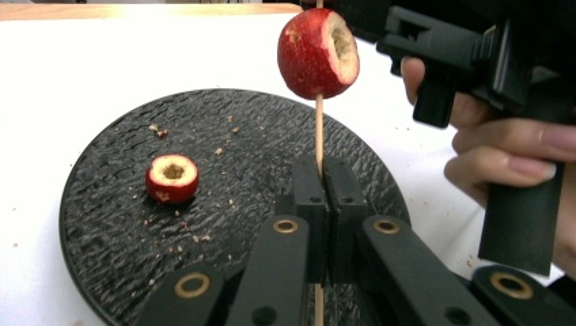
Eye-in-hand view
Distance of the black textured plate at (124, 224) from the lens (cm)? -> approx. 15.4 centimetres
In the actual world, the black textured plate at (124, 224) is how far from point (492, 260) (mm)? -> approx. 172 millimetres
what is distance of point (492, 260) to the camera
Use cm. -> approx. 11.7 centimetres
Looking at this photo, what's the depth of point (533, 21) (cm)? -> approx. 10.4 centimetres
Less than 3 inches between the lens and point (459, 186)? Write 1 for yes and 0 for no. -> 0
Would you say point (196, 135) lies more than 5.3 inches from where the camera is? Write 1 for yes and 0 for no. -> 1
